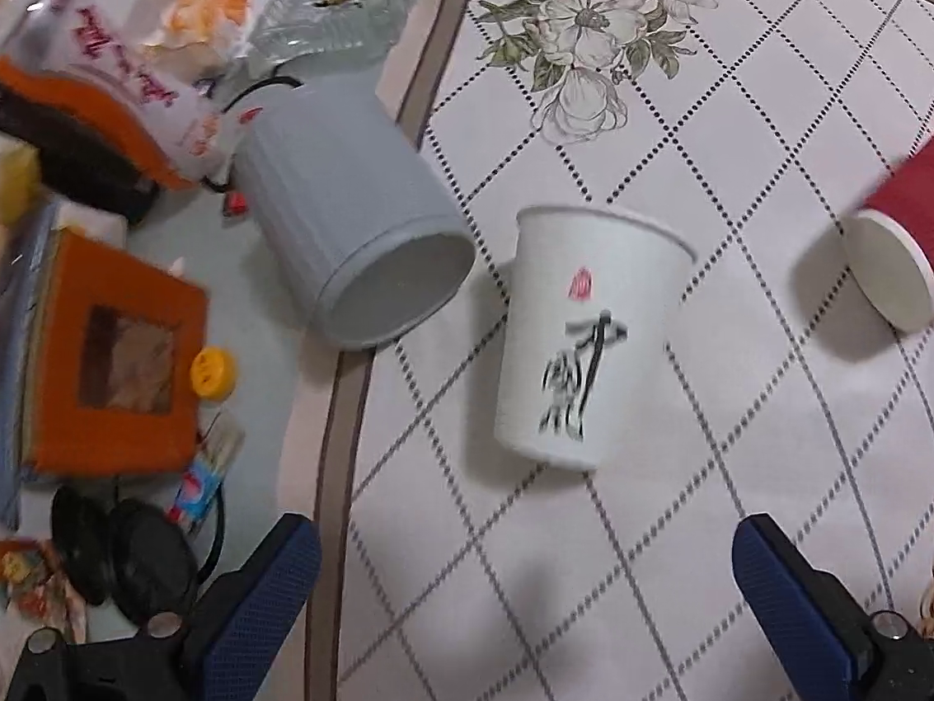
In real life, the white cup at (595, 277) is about 0.090 m long.
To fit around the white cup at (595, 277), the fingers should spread 0.057 m.
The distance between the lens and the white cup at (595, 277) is 0.166 m.
